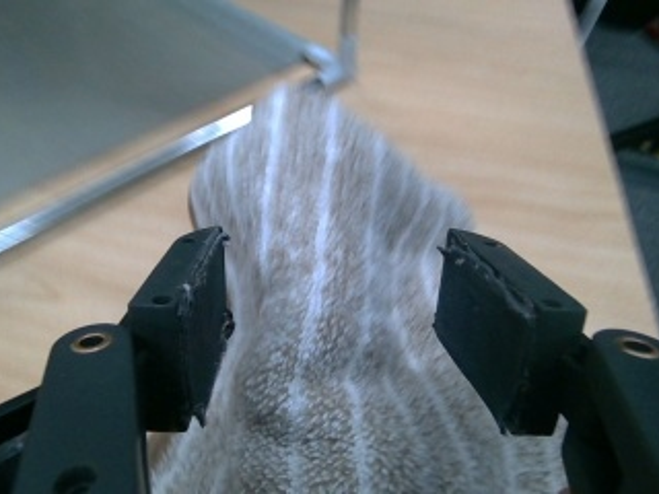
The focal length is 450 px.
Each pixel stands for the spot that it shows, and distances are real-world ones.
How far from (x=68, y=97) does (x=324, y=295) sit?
23.4 centimetres

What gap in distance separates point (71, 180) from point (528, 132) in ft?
0.80

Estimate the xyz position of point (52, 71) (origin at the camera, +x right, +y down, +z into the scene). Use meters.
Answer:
(-0.176, -0.112, 0.270)

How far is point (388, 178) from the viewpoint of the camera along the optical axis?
123mm

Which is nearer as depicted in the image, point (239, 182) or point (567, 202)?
point (239, 182)

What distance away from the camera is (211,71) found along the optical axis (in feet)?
0.91

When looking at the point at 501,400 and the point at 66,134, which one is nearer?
the point at 501,400

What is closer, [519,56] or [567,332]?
[567,332]

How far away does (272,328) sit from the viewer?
0.10 metres

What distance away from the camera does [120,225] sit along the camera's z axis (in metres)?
0.19

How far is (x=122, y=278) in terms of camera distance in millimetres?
175

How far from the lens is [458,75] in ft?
0.96

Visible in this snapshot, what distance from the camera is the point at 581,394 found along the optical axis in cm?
6.9

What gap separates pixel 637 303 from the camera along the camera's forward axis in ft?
0.61

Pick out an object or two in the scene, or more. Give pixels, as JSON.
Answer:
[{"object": "slipper", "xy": [324, 340]}]

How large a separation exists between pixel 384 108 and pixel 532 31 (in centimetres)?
15.8

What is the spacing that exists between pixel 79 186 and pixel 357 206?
158 mm

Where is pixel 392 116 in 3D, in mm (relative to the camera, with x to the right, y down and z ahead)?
(35, -74, 258)
